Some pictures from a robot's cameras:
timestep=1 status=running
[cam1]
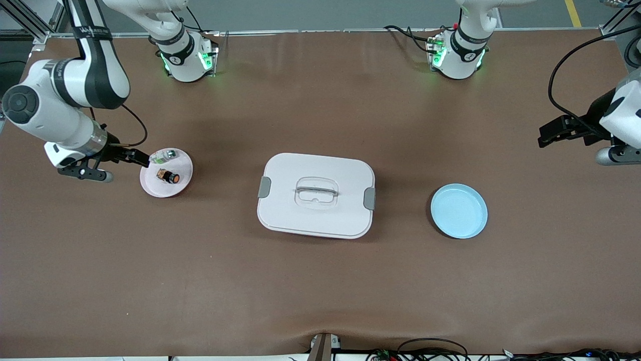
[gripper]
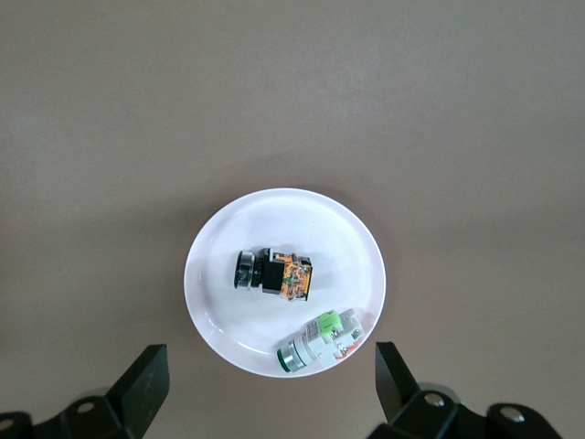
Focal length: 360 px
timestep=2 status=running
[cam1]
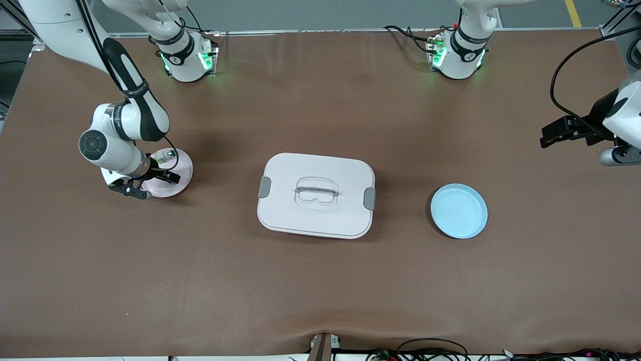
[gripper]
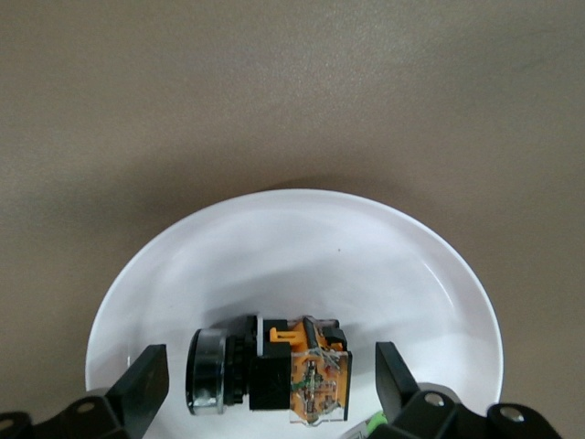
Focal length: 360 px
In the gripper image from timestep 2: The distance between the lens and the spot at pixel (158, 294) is 159 mm.
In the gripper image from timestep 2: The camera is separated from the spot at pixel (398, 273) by 162 mm.
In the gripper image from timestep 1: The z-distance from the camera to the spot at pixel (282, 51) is 299 mm.
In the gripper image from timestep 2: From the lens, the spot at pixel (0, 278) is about 160 mm away.
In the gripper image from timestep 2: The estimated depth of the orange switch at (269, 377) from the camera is 142 mm.
